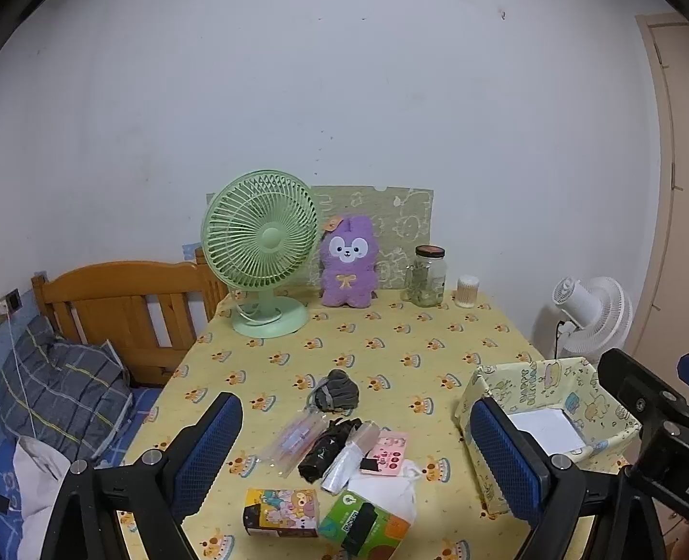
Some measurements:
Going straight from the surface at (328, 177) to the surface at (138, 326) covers 75.5 cm.
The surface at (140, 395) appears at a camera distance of 76.1 cm.
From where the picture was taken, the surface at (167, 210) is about 71.0 cm away.
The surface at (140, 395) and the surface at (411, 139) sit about 112.1 cm from each other.
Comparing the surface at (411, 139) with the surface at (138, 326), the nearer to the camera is the surface at (411, 139).
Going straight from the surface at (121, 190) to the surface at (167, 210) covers 19.0 cm.
